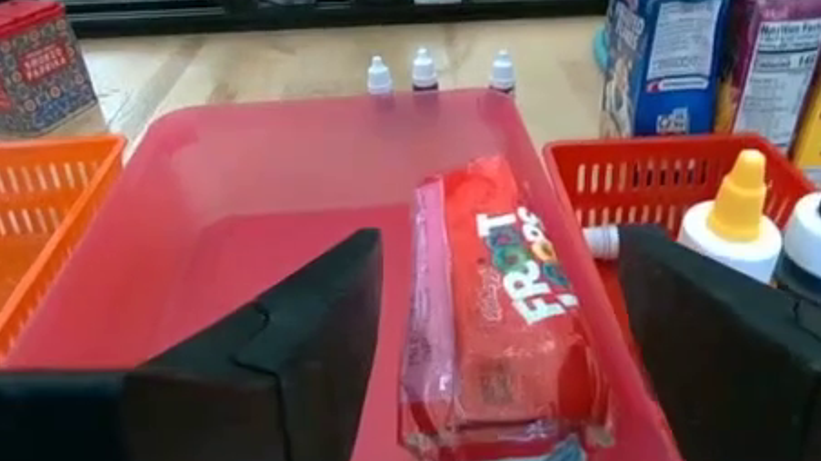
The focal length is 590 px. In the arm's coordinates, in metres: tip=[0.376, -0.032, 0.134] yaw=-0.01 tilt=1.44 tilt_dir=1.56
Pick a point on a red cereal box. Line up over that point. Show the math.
Red cereal box: pixel (505, 302)
Where the gripper would land: (499, 287)
Offset right in the picture ≈ 0.001 m
Offset up in the picture ≈ -0.003 m
Picture right, in the arm's axes = (cos(yaw), sin(yaw)) = (cos(-0.01), sin(-0.01)) = (1.000, -0.010)
Picture up, in the arm's axes = (-sin(yaw), cos(yaw)) = (0.010, 1.000)
Move = offset right × picture right + offset up × picture up = 0.001 × (1.000, -0.010) + (-0.003) × (0.010, 1.000) = (0.001, -0.003) m
Goal = tip + move = (0.376, -0.032) + (0.001, -0.003) = (0.377, -0.035) m
Distance to move = √(0.001² + (-0.003)²) = 0.003 m
Already lined up (within 0.02 m)? 0.003 < 0.02, so yes
